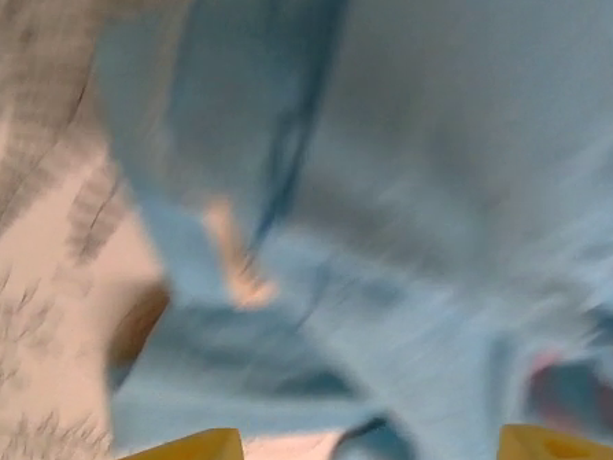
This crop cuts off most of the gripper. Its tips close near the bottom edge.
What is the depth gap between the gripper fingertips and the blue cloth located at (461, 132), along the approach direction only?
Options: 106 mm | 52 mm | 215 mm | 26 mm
52 mm
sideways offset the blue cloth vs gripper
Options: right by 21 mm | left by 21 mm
right by 21 mm
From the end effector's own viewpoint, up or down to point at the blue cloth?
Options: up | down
up
